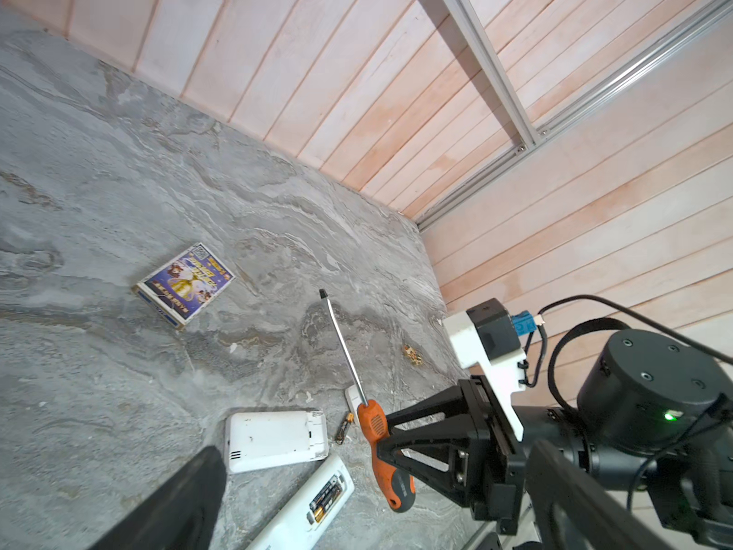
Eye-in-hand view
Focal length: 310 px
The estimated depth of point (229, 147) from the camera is 522 millimeters.
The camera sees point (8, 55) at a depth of 345 millimeters.
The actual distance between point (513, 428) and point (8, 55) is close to 602 millimeters.
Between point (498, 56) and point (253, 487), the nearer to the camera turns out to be point (253, 487).
